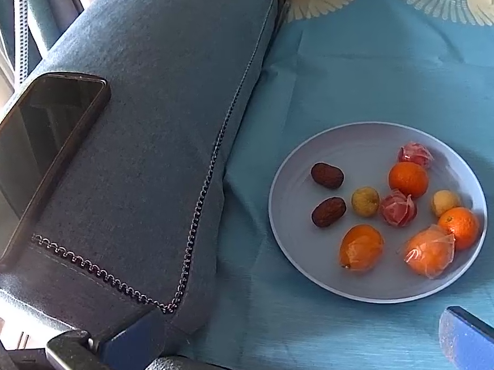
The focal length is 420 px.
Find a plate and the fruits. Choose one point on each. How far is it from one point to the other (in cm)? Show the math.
Plate: pixel (318, 277), depth: about 34.9 cm
Fruits: pixel (397, 209), depth: about 37.0 cm
Difference across the image: about 9.1 cm
Depth difference = 37.0 - 34.9 = 2.1 cm
Straight-line distance = sqrt(difference across the image^2 + depth difference^2) = sqrt(9.1^2 + 2.1^2) = 9.3 cm
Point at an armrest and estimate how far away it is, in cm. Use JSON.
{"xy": [159, 113], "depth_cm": 32.4}
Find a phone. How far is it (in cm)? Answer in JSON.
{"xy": [23, 164], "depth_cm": 24.2}
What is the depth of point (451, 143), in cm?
44.6
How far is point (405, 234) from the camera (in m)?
0.375
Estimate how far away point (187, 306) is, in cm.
30.9
